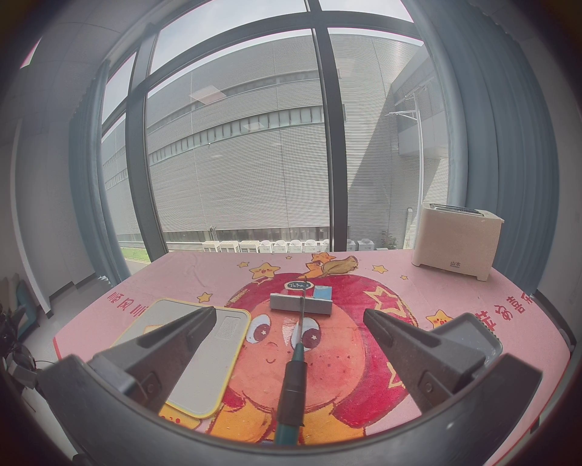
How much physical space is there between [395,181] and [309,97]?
2.080ft

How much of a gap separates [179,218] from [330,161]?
3.716 ft

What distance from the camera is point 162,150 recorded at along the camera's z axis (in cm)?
89.1

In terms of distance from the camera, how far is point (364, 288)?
311 millimetres

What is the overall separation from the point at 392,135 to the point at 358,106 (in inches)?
9.02

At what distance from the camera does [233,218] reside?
0.99 metres

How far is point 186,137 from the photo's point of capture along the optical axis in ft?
2.74

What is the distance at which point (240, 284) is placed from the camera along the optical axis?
36.6cm

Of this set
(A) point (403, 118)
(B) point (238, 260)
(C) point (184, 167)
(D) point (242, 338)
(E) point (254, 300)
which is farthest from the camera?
(C) point (184, 167)

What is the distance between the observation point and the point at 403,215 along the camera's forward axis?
0.77 meters

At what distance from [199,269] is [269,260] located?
220 millimetres

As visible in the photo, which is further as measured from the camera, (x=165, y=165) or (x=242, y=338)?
(x=165, y=165)

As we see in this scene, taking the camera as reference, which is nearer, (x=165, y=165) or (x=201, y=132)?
(x=201, y=132)

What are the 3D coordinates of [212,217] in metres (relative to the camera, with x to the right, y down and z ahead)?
(-0.535, -0.108, 1.007)

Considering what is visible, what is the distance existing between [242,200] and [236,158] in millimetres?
258

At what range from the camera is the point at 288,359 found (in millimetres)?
185

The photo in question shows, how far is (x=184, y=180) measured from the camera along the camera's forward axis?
0.95 metres

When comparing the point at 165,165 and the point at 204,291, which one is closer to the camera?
the point at 204,291

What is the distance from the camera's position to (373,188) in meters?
0.77

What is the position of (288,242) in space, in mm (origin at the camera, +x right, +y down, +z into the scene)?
(-16, 56, 976)

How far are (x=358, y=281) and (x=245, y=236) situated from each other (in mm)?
822

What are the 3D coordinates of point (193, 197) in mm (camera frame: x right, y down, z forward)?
(-677, -251, 979)

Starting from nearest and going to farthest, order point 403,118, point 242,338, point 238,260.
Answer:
point 242,338
point 238,260
point 403,118
